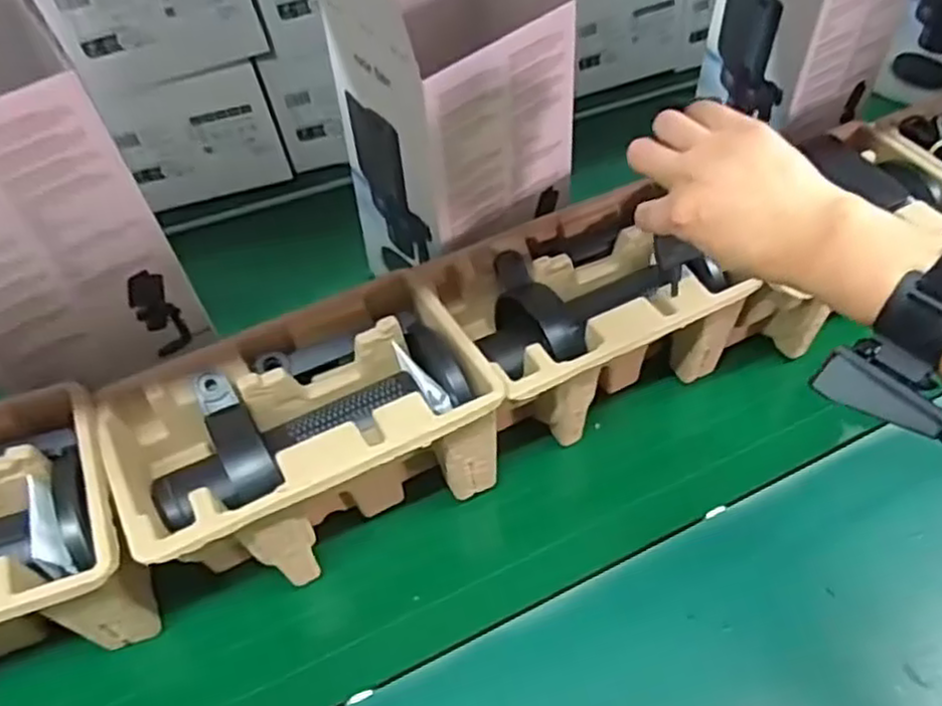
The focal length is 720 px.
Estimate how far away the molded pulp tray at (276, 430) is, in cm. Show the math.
Endpoints: (119, 524), (497, 378)
Real span ≈ 27.4 cm
Apparent span = sqrt((497 - 119)^2 + (524 - 378)^2) = 405 px
Depth = focal length * real span / apparent span = 720 * 27.4 / 405 = 48.7 cm
